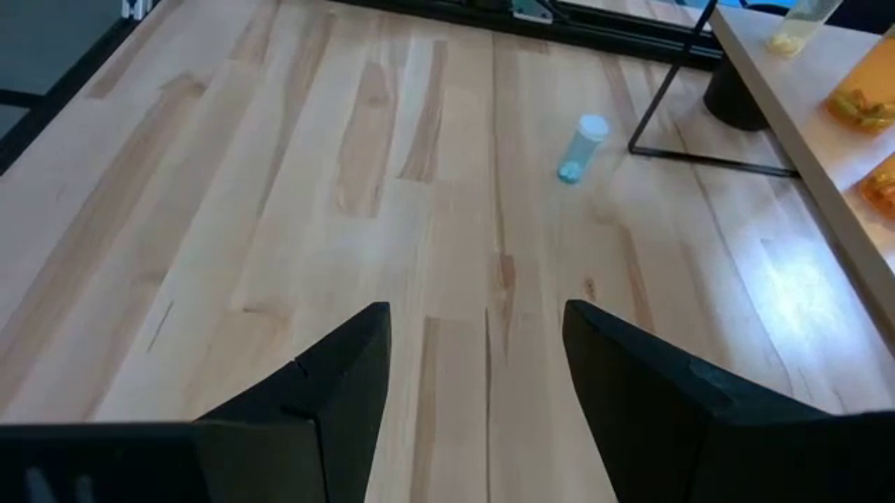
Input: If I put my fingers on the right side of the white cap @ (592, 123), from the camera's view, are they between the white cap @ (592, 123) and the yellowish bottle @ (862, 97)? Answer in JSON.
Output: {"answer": "yes"}
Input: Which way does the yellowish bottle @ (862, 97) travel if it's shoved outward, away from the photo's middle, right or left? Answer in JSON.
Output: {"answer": "right"}
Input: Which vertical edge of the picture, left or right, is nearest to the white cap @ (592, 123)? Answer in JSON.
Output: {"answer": "right"}
